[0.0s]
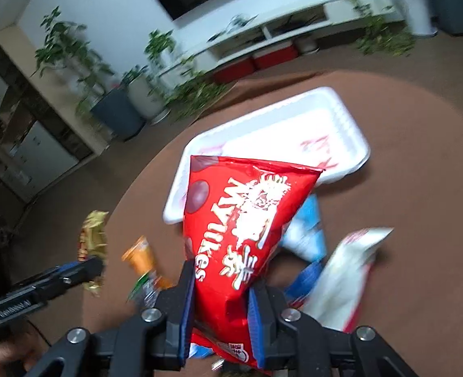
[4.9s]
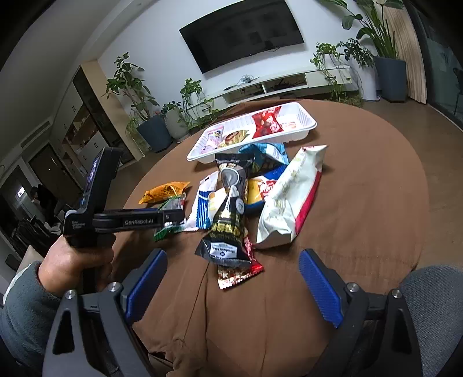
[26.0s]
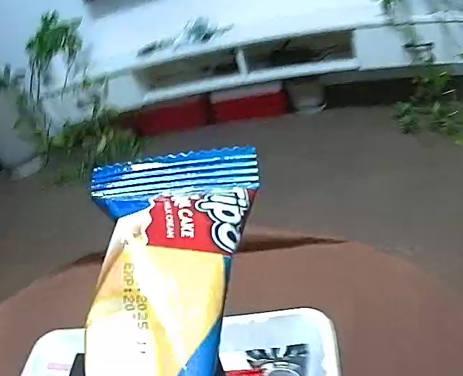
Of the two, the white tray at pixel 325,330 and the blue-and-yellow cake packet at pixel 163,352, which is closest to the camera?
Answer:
blue-and-yellow cake packet
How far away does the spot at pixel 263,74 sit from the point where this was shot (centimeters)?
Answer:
200.1
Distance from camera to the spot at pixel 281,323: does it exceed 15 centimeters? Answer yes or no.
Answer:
yes
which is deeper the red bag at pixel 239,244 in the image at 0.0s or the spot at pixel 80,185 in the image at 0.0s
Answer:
spot at pixel 80,185 in the image at 0.0s
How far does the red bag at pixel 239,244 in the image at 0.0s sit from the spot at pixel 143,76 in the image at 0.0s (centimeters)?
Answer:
264.9
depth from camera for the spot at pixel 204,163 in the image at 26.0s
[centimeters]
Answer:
13.3
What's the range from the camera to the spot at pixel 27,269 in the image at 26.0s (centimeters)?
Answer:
150.5
